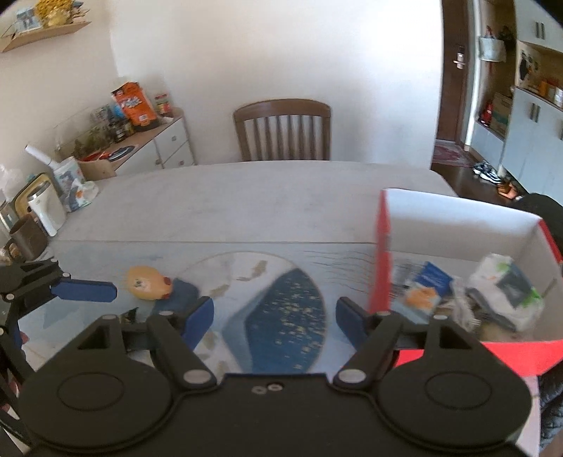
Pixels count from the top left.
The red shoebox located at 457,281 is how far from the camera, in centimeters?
25.7 centimetres
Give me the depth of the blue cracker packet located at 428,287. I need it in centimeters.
26.7 centimetres
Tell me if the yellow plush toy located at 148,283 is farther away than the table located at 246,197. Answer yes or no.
no
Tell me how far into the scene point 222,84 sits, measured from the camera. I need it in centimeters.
105.6 centimetres
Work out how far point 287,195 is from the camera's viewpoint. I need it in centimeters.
52.1 centimetres
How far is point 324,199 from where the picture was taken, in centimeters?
49.9 centimetres
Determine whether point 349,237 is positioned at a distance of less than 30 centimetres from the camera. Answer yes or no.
no
